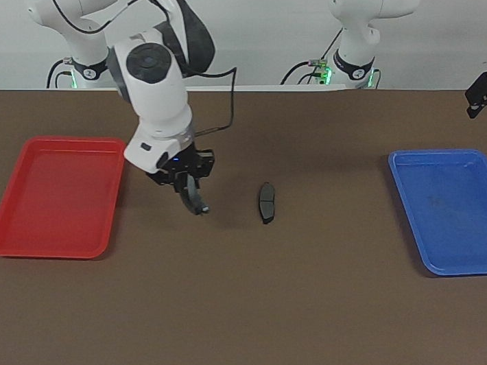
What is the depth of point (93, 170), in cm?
106.7
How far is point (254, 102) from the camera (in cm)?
122.5
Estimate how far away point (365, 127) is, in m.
1.166
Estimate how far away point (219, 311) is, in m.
0.868
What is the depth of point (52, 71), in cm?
143.7
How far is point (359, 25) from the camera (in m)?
1.162
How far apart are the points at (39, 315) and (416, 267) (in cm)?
80.6
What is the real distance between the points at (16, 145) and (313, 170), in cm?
78.1
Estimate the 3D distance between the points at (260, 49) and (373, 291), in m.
1.298
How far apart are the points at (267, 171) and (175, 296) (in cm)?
38.7
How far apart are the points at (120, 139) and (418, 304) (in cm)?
81.5
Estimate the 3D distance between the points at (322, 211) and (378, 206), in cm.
13.8
